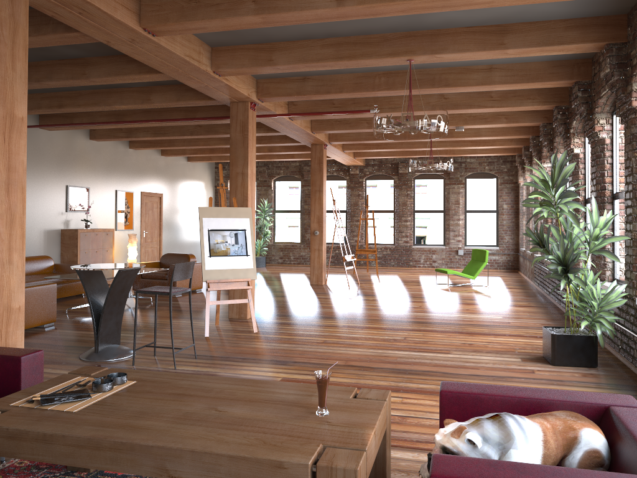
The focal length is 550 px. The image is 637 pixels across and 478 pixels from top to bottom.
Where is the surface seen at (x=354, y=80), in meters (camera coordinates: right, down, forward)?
(0.48, -1.79, 7.44)

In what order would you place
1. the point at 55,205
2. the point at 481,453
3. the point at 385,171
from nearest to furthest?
the point at 481,453 < the point at 55,205 < the point at 385,171

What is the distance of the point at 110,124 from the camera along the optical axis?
33.0 feet

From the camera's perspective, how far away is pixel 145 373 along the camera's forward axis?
299 cm

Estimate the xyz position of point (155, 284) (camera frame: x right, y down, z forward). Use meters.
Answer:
(-3.08, 1.34, 10.40)

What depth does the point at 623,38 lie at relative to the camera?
208 inches

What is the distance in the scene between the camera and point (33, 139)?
406 inches

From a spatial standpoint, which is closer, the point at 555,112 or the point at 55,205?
the point at 555,112

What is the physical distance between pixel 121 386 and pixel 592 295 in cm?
438

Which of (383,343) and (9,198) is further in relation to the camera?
(383,343)

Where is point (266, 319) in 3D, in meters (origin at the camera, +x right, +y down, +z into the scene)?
(-0.73, 1.50, 7.77)

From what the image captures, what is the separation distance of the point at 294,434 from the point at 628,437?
1.26 metres

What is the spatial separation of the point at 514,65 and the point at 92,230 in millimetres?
8659

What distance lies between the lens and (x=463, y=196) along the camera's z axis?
1606cm

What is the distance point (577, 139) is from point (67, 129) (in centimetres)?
891

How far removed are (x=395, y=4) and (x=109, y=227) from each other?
9.95m

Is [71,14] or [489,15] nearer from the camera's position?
[71,14]

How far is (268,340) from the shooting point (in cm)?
639

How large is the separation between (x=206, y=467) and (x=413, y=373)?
336cm

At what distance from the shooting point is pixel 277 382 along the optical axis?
2844mm

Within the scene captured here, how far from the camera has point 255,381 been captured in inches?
113

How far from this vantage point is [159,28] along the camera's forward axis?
5.00m

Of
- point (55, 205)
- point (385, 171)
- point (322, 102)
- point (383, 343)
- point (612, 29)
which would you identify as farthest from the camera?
point (385, 171)
